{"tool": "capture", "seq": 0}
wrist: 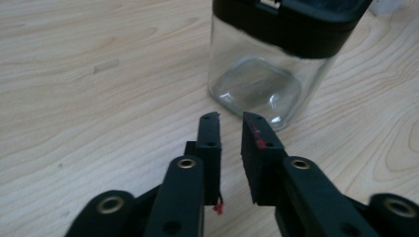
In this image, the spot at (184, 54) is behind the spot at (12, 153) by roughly 6.9cm.
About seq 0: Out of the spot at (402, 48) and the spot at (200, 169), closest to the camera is the spot at (200, 169).
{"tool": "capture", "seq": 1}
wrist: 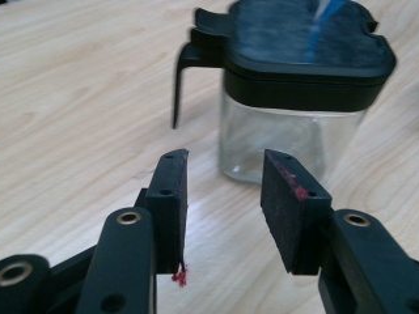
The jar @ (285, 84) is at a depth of 12.0cm.
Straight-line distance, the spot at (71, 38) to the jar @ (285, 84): 27.6cm.
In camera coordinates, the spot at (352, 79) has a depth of 12.0cm.
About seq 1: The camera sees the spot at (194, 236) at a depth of 16.3cm.
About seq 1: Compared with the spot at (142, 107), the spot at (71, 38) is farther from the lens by 7.1cm.
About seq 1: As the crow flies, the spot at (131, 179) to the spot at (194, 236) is 5.8cm.
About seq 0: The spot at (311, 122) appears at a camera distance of 16.4cm.
